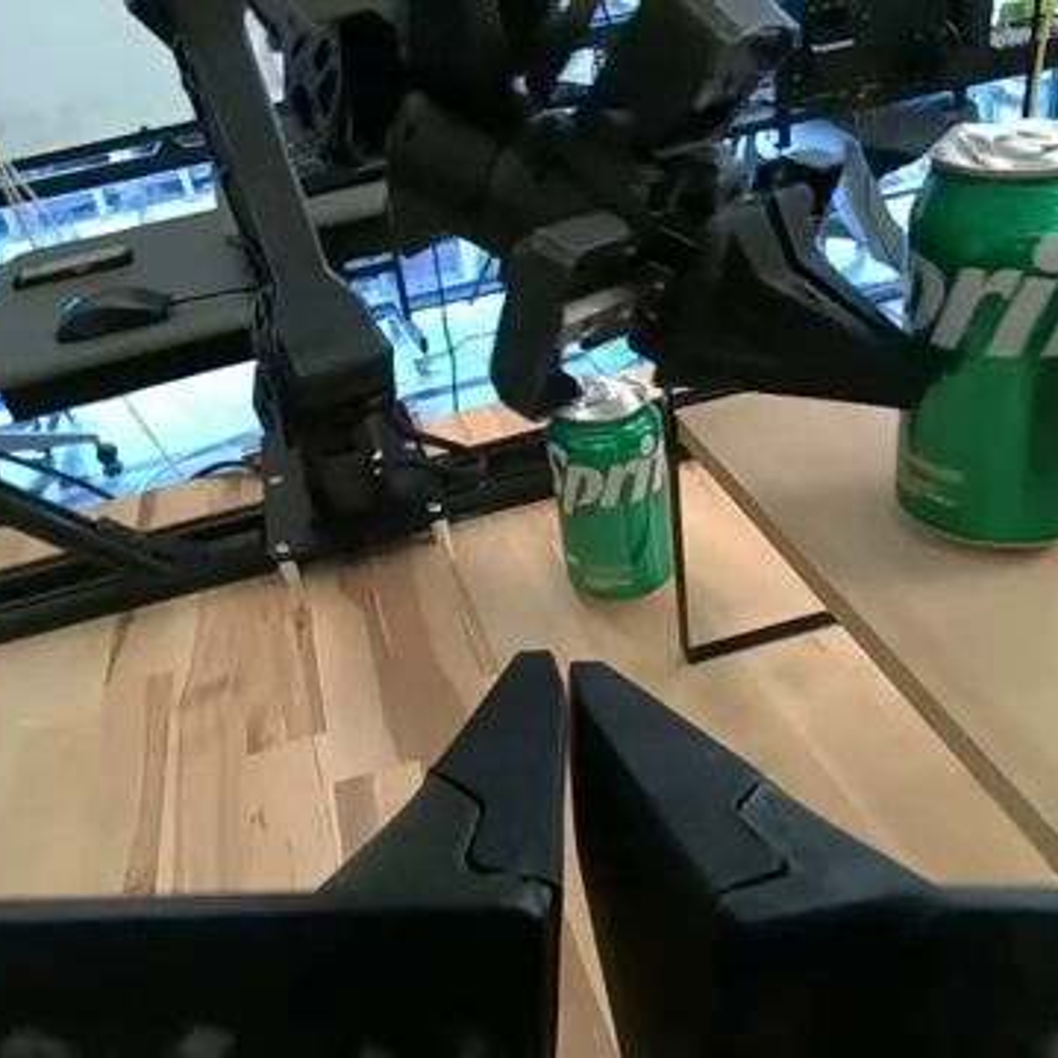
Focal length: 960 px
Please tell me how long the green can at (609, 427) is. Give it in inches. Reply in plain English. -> 5.1 inches or so.
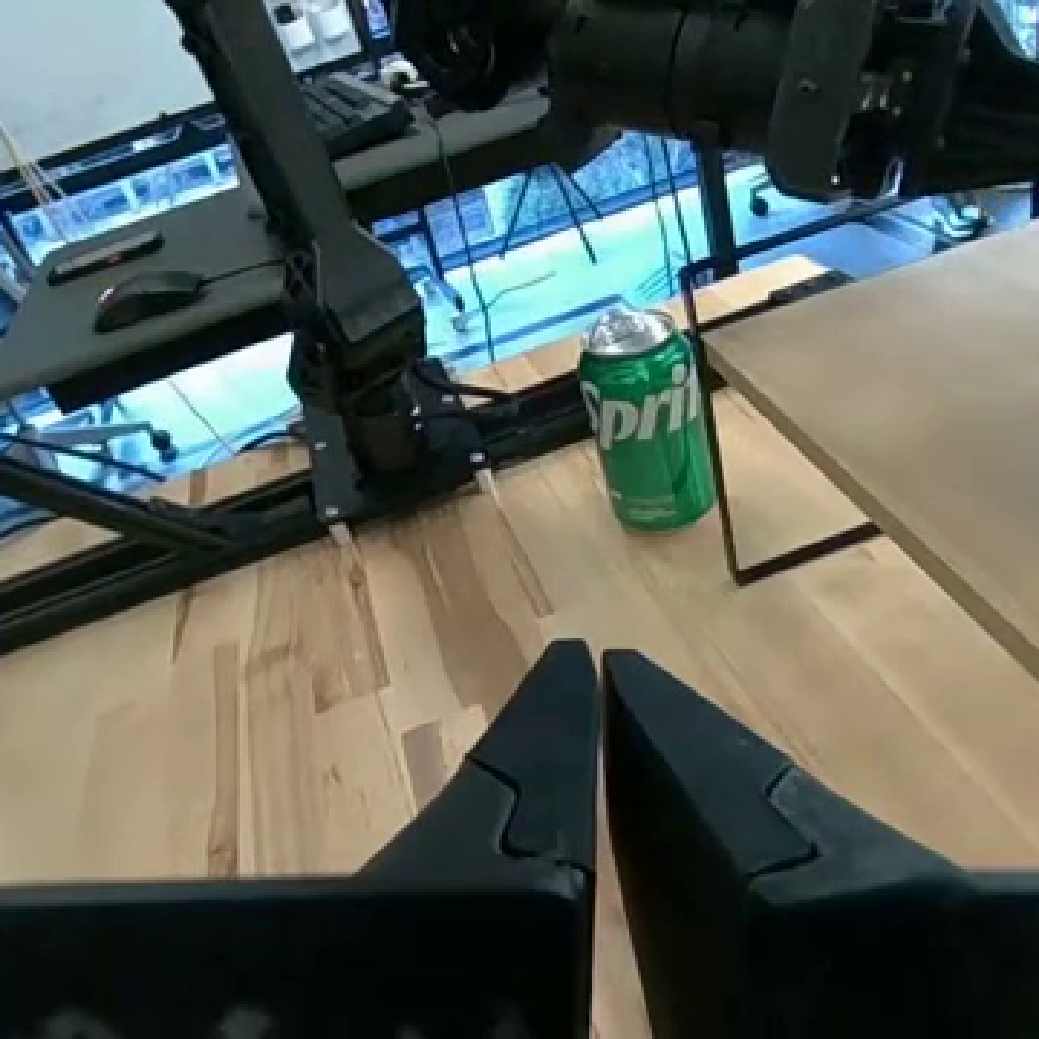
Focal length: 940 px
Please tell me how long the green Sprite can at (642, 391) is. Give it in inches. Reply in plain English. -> 5.2 inches or so.
